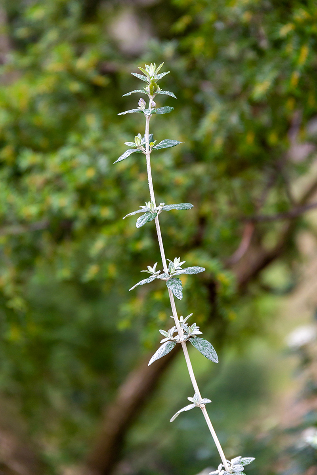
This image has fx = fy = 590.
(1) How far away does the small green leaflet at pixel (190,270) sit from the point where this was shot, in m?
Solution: The depth is 0.434 m.
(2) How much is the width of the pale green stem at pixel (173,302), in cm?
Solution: roughly 0.3 cm
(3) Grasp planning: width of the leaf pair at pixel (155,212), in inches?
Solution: The leaf pair at pixel (155,212): about 2.0 in.
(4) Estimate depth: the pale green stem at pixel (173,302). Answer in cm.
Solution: About 42.2 cm.
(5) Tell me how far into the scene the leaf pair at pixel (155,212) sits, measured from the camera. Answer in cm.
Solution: About 43.7 cm from the camera.
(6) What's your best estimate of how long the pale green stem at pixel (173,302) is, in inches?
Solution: Somewhere around 10.7 in.
